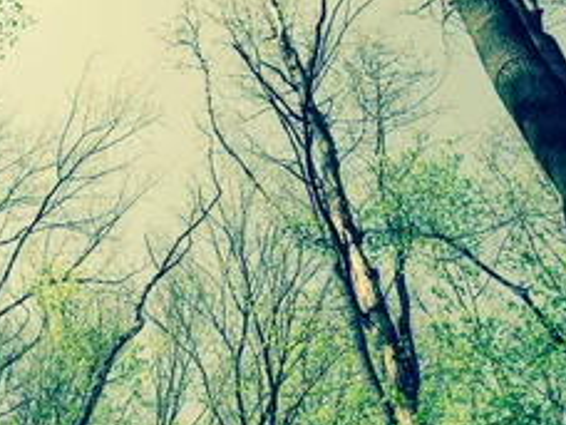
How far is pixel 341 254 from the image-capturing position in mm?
5909

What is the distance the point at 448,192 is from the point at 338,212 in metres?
3.69

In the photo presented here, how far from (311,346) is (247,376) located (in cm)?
131

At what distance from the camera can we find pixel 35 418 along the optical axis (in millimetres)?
11242

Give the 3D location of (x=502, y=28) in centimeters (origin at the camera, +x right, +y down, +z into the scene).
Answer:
(156, -135, 463)

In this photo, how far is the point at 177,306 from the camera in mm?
12969

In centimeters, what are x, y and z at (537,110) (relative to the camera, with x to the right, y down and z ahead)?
(162, -67, 415)

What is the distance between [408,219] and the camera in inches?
367

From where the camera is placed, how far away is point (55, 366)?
12.0m

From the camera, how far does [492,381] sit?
24.7 feet

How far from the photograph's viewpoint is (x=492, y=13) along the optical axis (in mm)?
4733

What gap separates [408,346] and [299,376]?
13.4 ft

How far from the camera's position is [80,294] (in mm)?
12739

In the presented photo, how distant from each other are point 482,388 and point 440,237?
228cm

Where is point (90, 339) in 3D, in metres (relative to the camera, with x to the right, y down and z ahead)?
(-4.21, 2.72, 12.41)

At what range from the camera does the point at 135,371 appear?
42.6 ft

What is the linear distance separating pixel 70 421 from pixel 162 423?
190 cm

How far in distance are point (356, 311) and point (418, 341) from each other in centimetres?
620
